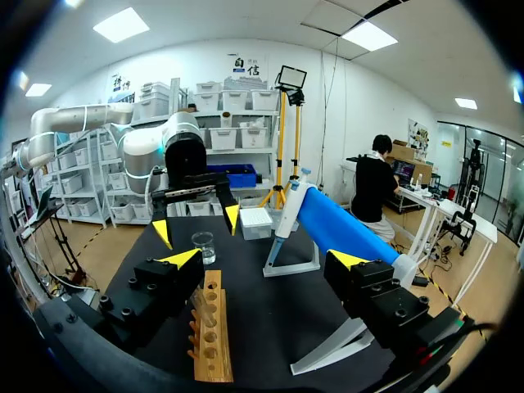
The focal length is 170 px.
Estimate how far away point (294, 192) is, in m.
0.31
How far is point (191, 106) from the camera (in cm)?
176.6
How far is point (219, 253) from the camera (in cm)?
52.0
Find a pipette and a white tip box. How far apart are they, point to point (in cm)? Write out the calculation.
Pipette: pixel (291, 209), depth ≈ 32.2 cm
White tip box: pixel (255, 221), depth ≈ 60.6 cm
Difference in the image plane ≈ 11.1 cm
Depth difference = 60.6 - 32.2 = 28.4 cm
Straight-line distance = sqrt(difference in the image plane^2 + depth difference^2) = sqrt(11.1^2 + 28.4^2) = 30.5 cm
